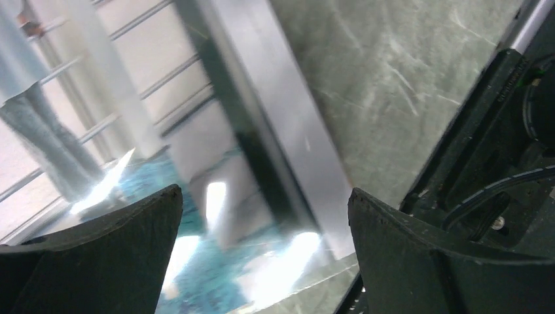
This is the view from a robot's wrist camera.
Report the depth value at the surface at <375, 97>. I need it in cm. 18.3 cm
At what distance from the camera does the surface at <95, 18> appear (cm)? 15.2 cm
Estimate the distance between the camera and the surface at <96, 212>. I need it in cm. 16.2 cm
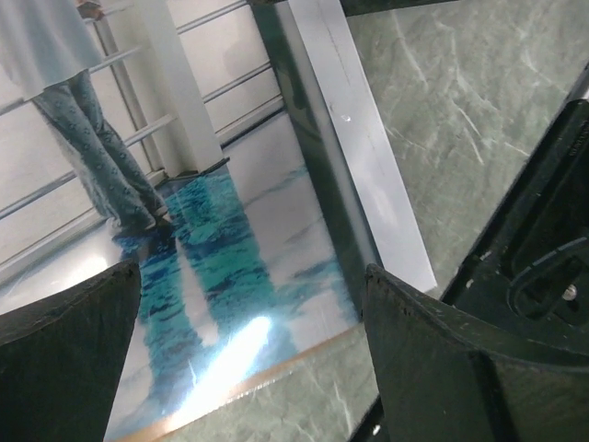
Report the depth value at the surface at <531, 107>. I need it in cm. 24.6 cm
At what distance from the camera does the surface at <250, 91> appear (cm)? 19.4 cm
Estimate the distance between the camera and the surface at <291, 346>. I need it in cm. 20.7 cm
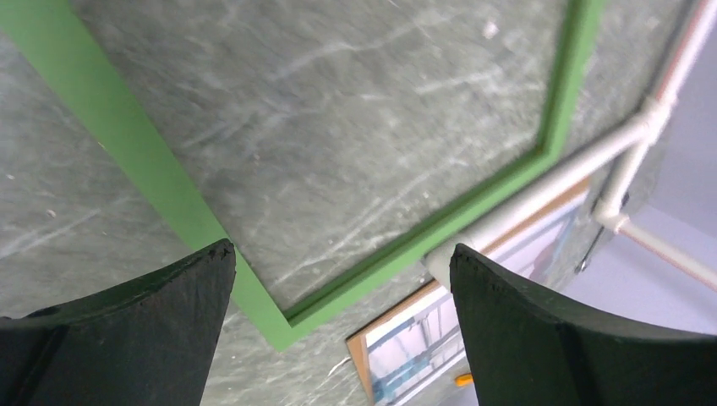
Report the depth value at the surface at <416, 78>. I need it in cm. 23.8 cm
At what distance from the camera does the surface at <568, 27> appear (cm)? 29.1 cm
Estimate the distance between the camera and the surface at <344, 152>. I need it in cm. 24.0 cm
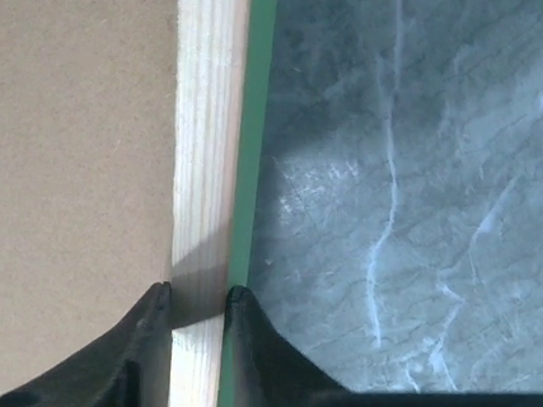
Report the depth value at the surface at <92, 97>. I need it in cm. 16.4 cm
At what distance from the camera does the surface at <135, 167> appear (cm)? 17.2 cm
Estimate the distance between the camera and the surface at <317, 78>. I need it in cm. 17.4 cm
